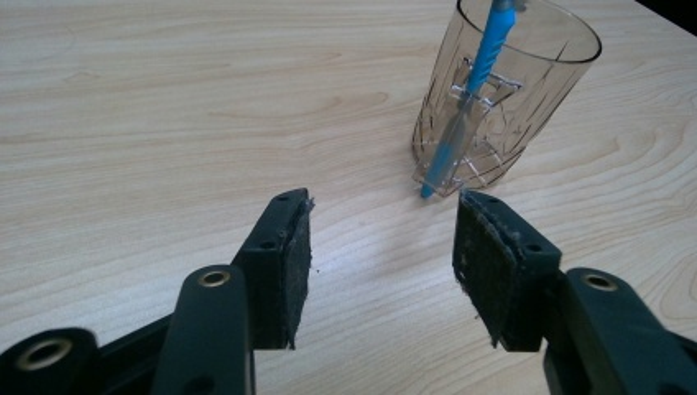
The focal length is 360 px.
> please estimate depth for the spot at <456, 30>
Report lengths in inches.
Around 7.2 inches.
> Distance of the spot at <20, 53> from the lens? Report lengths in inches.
Looks like 10.1 inches.
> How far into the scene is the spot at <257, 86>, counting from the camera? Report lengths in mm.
Close to 277 millimetres.
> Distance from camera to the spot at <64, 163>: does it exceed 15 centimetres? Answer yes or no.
yes
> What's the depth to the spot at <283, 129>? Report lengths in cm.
Maybe 25.2 centimetres.
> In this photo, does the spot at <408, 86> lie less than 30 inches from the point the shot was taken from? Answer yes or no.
yes
